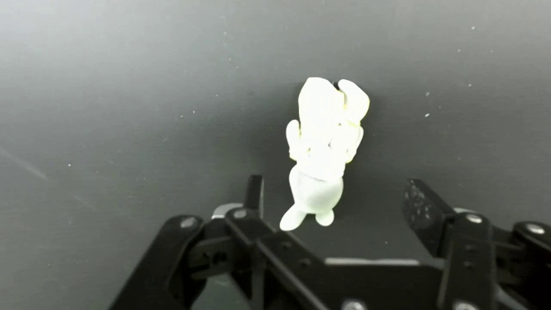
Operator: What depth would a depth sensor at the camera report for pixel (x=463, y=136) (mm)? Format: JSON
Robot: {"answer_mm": 204}
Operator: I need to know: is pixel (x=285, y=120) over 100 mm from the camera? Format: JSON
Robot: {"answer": true}
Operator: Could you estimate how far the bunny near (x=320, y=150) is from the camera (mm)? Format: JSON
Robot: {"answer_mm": 199}
